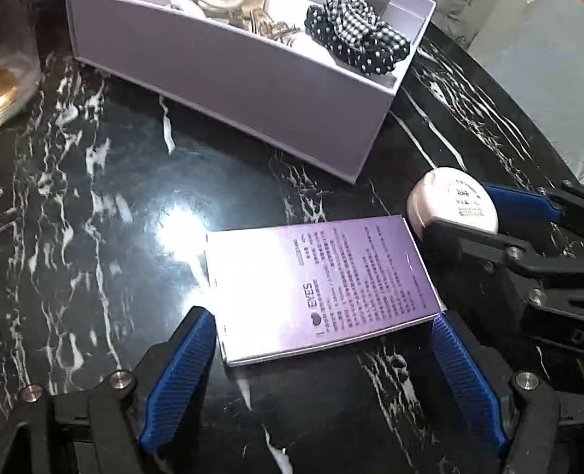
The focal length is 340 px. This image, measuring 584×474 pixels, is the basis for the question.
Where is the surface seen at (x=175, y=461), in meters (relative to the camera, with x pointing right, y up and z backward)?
(-0.043, -0.080, -0.095)

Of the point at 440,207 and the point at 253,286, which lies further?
the point at 440,207

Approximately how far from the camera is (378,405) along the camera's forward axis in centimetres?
11.9

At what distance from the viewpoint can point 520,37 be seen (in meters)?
0.583

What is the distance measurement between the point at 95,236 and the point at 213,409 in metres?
0.087

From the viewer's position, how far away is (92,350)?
0.352ft

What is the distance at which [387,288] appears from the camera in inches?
5.00

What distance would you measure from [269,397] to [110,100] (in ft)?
0.597

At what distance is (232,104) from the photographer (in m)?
0.165

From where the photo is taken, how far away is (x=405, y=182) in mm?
182

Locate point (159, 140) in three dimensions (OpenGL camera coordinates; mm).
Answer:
(-70, 50, -162)

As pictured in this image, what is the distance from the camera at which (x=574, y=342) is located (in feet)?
0.254

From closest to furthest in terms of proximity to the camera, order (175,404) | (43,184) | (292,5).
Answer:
(175,404) < (43,184) < (292,5)

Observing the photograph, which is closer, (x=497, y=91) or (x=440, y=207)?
(x=440, y=207)

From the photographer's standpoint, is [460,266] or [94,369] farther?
[460,266]

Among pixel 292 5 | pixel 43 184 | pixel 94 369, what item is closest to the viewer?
pixel 94 369

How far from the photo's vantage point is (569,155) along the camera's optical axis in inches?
22.45

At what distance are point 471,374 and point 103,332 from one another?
0.126m

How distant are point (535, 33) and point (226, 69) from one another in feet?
2.801

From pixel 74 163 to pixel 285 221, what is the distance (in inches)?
4.53

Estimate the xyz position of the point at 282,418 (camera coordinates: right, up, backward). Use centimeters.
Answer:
(-0.5, -6.7, -11.1)

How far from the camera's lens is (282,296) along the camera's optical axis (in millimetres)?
117

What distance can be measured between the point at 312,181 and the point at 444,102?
159mm
